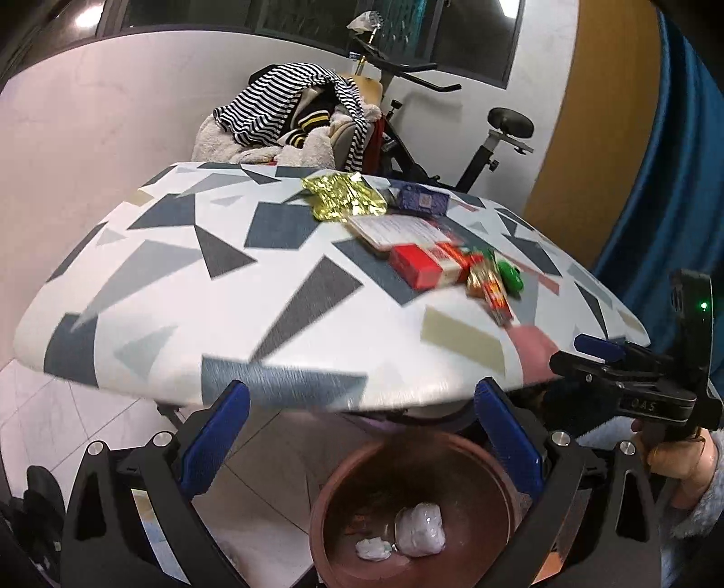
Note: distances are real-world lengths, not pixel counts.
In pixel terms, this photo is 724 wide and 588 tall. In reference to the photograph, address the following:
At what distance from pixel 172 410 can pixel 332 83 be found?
1.009m

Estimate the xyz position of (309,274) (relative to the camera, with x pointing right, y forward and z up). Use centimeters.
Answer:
(-5.0, 27.3, 2.7)

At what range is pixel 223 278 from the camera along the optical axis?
9.59 inches

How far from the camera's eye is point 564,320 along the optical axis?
302mm

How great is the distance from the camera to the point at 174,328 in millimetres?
187

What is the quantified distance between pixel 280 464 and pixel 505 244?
664mm

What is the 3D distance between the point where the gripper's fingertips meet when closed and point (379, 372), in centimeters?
7.3

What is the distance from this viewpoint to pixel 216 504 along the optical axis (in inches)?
16.74

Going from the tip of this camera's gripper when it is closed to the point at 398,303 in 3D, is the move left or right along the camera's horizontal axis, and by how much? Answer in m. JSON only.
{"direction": "right", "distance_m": 0.037}

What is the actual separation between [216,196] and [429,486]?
60.5 cm

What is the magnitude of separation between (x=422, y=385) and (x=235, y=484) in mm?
548

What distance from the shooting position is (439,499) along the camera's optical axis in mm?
379

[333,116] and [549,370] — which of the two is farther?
[333,116]

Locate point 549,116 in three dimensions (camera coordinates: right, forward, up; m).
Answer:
(0.900, 0.873, 0.877)

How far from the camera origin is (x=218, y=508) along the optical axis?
1.376ft

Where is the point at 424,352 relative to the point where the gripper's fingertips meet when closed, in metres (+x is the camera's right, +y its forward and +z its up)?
(0.053, 0.091, -0.007)

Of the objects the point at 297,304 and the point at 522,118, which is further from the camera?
the point at 522,118

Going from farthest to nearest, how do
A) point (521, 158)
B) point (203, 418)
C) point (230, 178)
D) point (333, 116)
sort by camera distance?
point (521, 158)
point (333, 116)
point (230, 178)
point (203, 418)

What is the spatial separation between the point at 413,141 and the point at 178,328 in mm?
1524

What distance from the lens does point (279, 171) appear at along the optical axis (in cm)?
55.4

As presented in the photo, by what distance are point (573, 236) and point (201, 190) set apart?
3.167ft

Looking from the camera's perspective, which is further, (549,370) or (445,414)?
(445,414)

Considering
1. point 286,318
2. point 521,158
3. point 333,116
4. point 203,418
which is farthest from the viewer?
point 521,158

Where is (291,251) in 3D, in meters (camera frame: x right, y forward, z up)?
(-0.077, 0.301, 0.056)

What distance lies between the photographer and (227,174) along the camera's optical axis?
1.609 ft

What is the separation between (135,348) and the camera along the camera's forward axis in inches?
6.37

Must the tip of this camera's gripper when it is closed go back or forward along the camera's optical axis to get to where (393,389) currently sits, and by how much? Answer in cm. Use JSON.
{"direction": "forward", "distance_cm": 6.4}
